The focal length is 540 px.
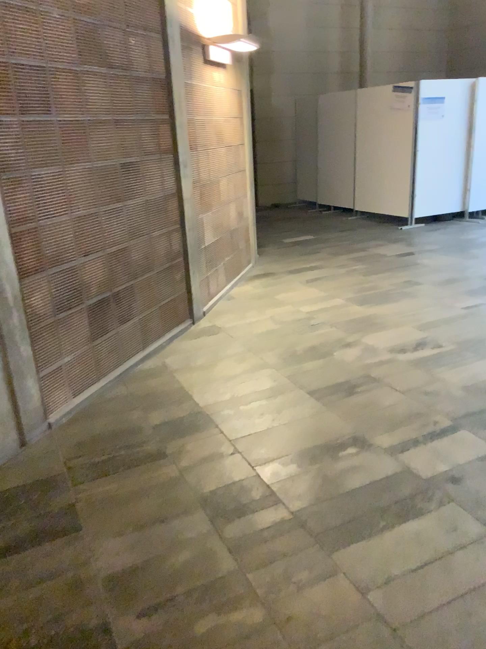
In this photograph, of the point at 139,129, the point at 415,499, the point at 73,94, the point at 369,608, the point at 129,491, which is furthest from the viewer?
the point at 139,129

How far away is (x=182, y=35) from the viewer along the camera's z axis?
3.99 meters

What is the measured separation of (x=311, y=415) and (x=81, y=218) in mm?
1674

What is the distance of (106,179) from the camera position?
3.19 metres

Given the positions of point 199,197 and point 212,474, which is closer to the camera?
point 212,474

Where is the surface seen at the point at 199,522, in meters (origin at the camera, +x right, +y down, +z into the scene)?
(-0.17, 0.81, 2.12)

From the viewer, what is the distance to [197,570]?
6.20 feet

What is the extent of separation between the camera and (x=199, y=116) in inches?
174

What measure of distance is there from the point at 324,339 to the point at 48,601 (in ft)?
8.33

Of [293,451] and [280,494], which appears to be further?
[293,451]

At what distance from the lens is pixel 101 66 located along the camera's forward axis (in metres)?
3.06

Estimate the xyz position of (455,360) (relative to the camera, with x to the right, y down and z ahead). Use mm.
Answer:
(1363, 271, 3432)

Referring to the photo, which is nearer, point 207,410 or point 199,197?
point 207,410

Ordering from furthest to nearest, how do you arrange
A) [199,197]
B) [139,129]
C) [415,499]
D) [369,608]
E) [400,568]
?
[199,197]
[139,129]
[415,499]
[400,568]
[369,608]

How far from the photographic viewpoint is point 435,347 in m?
3.64

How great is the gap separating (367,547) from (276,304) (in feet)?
9.52

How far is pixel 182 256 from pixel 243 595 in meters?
2.79

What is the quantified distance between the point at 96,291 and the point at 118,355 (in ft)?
1.61

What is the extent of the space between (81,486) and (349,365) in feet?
5.94

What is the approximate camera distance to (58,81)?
2764 millimetres

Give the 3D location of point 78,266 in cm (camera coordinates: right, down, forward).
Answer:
(-92, -29, 303)

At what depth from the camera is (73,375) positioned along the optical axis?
306 centimetres

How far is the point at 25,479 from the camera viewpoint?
2467 millimetres
